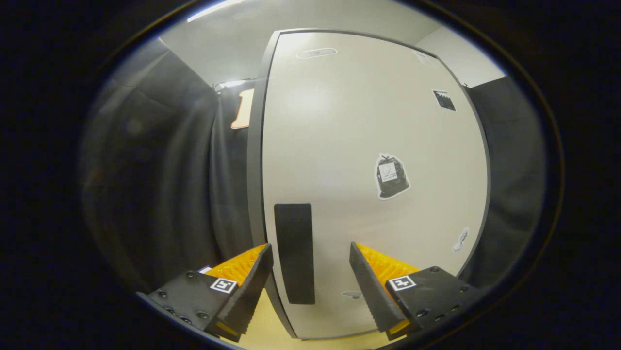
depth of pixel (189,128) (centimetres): 56
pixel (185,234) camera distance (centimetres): 50
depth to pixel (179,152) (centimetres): 51
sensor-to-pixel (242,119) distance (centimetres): 78
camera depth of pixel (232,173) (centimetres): 69
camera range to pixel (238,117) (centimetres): 78
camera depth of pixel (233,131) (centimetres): 75
